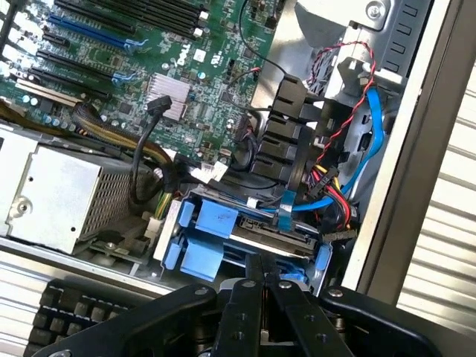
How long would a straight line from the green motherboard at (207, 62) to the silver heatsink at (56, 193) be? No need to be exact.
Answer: 233 millimeters
